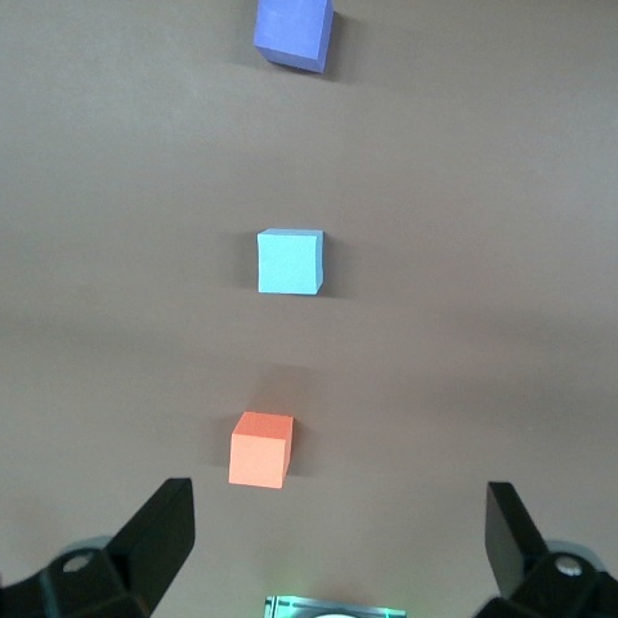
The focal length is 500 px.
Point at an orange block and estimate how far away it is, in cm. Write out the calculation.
Location: (262, 437)
Opposite edges: (256, 486), (264, 413)
Span in pixels = √((264 − 256)² + (486 − 413)²) = 73 px
True span ≈ 8.4 cm
Distance from the camera = focal length × true span ÷ span in pixels = 500 × 8.4 ÷ 73 = 57.5 cm
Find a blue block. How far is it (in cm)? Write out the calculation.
Location: (292, 28)
Opposite edges: (256, 27), (328, 37)
Span in pixels = √((328 − 256)² + (37 − 27)²) = 73 px
True span ≈ 6.5 cm
Distance from the camera = focal length × true span ÷ span in pixels = 500 × 6.5 ÷ 73 = 44.5 cm
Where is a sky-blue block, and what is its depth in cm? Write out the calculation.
Location: (290, 254)
Opposite edges: (290, 229), (290, 292)
Span in pixels = 292 − 229 = 63 px
True span ≈ 6.3 cm
Distance from the camera = focal length × true span ÷ span in pixels = 500 × 6.3 ÷ 63 = 50.0 cm
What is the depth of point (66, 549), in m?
0.65
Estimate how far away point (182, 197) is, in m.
0.54
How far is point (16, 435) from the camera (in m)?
0.61
